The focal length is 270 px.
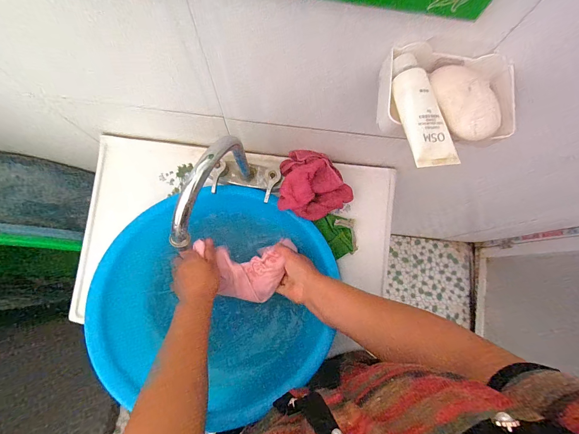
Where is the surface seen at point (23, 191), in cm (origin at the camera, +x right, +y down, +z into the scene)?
(-65.9, -6.3, 67.0)

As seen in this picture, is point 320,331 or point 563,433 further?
point 320,331

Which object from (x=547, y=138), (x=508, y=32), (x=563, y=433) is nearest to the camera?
(x=563, y=433)

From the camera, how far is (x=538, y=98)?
76.1 centimetres

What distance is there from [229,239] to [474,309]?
48.97 inches

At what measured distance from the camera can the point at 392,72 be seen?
27.0 centimetres

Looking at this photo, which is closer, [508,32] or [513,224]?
[508,32]

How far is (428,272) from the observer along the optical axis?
1.299 meters

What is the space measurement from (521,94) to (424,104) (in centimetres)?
81.5

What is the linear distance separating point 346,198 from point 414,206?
998 millimetres

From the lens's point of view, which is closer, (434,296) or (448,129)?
(448,129)

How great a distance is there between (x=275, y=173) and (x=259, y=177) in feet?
0.151

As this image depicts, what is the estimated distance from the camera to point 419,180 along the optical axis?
4.174 ft

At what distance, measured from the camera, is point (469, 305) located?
1.261 meters

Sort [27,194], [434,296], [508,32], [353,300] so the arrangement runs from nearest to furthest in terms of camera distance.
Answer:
[508,32] < [353,300] < [27,194] < [434,296]

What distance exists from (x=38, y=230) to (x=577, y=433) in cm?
93.7

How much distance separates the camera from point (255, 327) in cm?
50.5

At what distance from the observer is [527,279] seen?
1008 millimetres

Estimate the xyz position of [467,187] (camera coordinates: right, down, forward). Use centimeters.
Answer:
(75.8, -12.6, 114.7)

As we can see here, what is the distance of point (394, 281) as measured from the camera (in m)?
1.271

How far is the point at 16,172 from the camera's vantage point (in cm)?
68.1

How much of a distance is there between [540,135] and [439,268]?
2.271 ft

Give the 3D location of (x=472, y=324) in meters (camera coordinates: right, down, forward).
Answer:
(0.839, 0.495, 1.242)
